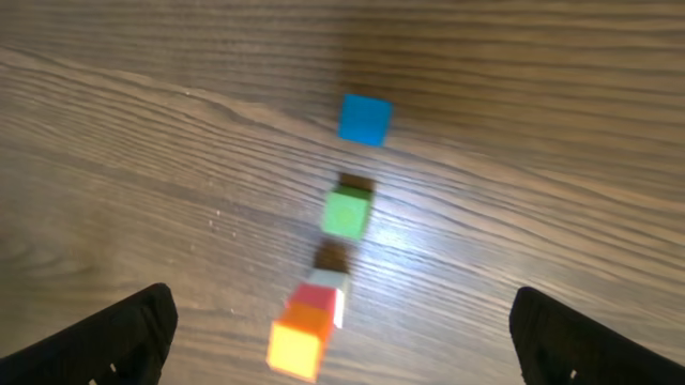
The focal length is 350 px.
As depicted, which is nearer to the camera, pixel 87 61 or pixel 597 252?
pixel 597 252

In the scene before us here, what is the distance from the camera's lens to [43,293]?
1.048 feet

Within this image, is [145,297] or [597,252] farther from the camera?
[597,252]

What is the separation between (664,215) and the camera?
209 millimetres

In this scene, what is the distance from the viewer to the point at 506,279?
0.23m

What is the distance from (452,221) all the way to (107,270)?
0.29m

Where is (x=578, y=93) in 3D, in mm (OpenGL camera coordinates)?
(141, 61, -206)

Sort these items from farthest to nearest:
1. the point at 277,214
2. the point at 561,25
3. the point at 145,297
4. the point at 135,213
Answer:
the point at 135,213
the point at 277,214
the point at 561,25
the point at 145,297

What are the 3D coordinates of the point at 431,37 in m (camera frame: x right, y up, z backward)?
(0.056, 0.098, -0.216)

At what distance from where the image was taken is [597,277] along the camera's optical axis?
22.2 cm

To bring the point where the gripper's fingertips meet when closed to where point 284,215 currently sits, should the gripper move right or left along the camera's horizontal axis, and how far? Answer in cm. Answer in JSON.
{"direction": "left", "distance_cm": 4.2}

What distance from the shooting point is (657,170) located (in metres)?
0.20

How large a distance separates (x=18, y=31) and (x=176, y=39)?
0.454 feet

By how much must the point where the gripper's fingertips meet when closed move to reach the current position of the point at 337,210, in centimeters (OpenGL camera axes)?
(-0.2, 2.2, -11.8)

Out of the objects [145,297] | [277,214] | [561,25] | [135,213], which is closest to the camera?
[145,297]

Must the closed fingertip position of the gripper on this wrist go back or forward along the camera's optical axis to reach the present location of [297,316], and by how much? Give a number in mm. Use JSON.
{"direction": "forward", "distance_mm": 94}

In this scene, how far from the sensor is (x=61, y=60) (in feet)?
0.89

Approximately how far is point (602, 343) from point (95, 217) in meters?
0.34

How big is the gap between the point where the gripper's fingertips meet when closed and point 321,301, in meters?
0.12

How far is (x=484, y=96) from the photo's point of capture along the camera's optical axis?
21.6 cm

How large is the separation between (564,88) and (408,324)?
7.23 inches

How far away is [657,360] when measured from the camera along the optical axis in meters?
0.06

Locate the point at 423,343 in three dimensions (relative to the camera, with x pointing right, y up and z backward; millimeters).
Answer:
(60, -107, -252)

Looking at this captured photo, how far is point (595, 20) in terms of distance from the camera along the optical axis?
0.646 feet

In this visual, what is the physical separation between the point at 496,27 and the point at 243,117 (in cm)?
17.3

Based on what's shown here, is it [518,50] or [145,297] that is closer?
[145,297]

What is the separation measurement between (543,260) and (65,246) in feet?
1.24
